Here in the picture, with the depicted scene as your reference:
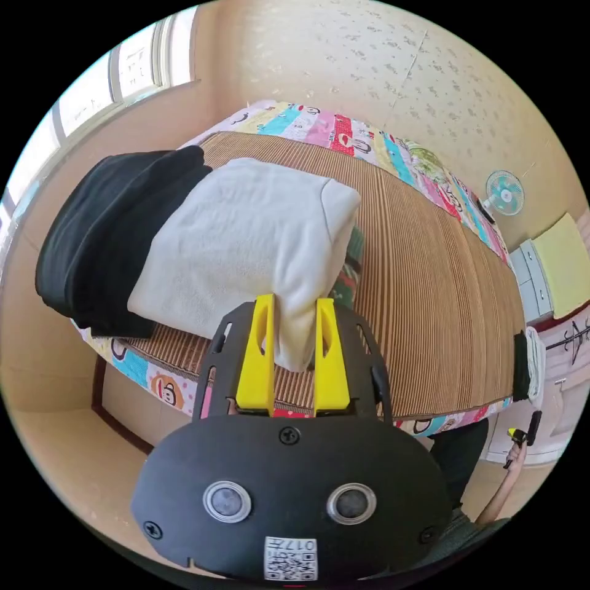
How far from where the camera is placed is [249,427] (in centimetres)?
4.7

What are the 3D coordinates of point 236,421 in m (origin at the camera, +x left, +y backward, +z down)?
(0.021, -0.049, 0.041)

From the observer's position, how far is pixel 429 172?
74.6 centimetres

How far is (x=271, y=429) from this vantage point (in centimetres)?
4.8

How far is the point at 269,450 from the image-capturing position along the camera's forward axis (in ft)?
0.137

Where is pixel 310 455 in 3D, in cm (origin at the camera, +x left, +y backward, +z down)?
(-0.4, -4.1, 4.7)

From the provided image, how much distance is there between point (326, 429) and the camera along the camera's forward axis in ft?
0.156

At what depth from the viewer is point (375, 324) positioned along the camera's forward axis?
31.4 cm

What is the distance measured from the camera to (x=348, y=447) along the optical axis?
4.2 centimetres

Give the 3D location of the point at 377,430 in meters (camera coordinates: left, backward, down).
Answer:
(-0.027, -0.046, 0.044)

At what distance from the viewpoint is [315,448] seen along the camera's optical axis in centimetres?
4.2

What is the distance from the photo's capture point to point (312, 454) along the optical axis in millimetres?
41
